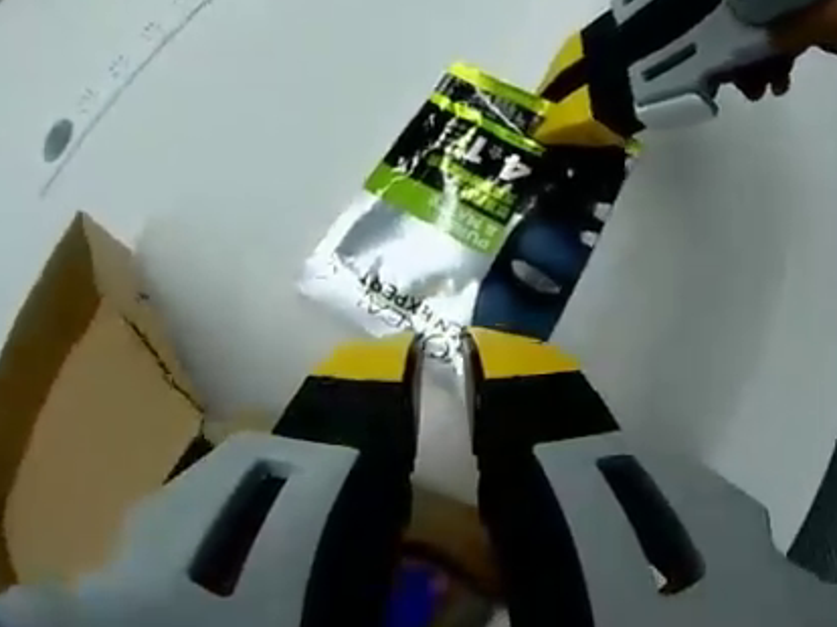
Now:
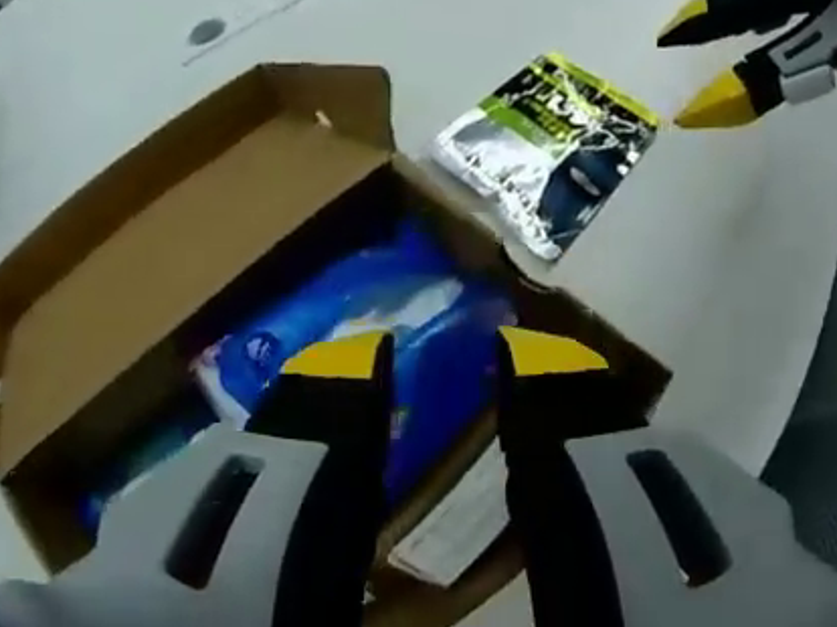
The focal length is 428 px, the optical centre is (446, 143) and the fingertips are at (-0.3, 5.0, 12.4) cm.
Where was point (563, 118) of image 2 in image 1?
[489, 175]
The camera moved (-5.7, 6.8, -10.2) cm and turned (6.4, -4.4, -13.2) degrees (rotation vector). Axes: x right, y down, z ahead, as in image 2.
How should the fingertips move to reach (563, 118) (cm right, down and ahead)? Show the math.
In image 1: (489, 175)
Lens distortion: small
Without the rotation = (489, 175) rotated by (-6.4, 4.4, 13.2) degrees = (509, 237)
Disparity in y = 237 - 118 = 119 px
Pixels from centre = 237 - 143 = 94 px
Depth = (focal length * move down - pixels from centre * move ahead) / disparity = (428 * 6.8 - 94 * (-10.2)) / 119 = (2910.4 - (-958.8)) / 119 = 3869.2 / 119 = 32.5 cm
Right of the camera: about 9.1 cm
Down from the camera: about -2.0 cm
From the fingertips = (right, down, depth) - fingertips = (9.1, -2.0, 32.5) - (-0.3, 5.0, 12.4) = (9.4, -7.0, 20.1) cm
If I closed now, would that point be between the fingertips? no
